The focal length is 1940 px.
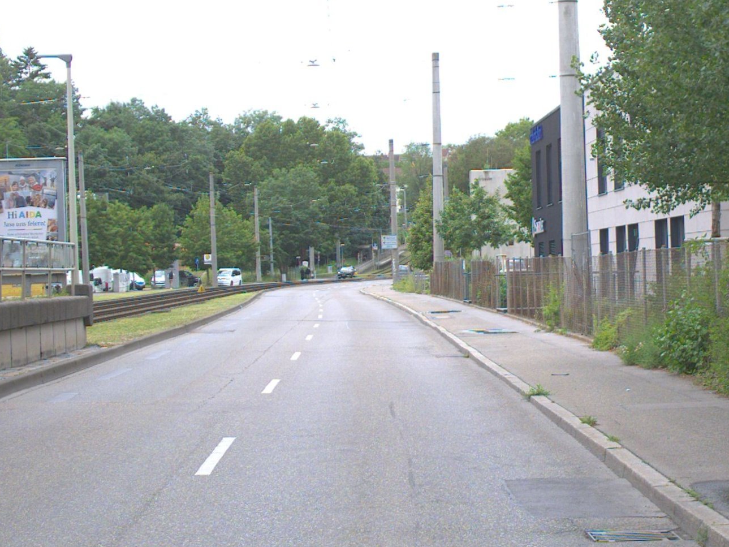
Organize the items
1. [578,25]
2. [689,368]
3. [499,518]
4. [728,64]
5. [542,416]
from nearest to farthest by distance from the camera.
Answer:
[499,518] < [542,416] < [728,64] < [689,368] < [578,25]

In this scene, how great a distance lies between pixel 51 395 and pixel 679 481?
11.8m

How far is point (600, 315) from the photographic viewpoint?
121 ft

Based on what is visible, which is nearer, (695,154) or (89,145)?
(695,154)

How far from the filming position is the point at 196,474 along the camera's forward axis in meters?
14.2

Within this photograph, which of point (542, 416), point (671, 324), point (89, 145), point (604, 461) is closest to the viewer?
point (604, 461)

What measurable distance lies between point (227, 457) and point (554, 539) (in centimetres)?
511

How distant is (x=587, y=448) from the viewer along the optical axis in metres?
16.2

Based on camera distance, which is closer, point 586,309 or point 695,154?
point 695,154

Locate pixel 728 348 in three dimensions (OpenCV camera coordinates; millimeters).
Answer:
(4261, 877, 22644)

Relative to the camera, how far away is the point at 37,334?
27161 millimetres

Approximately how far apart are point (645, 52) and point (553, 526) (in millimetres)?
16943

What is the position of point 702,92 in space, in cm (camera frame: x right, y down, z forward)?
(402, -214, 2301)

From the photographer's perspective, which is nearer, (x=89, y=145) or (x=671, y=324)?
(x=671, y=324)

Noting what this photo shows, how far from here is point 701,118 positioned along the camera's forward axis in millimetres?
23882

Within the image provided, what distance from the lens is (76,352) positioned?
30.6 meters

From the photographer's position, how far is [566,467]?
48.1 ft

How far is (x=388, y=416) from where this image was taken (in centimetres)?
1944

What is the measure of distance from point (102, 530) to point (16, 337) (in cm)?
1480

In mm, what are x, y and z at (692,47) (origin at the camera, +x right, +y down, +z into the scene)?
(3995, -2740, 23572)

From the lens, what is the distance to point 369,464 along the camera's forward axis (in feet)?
49.1

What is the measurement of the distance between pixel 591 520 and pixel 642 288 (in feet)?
64.0

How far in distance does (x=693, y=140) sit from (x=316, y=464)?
539 inches
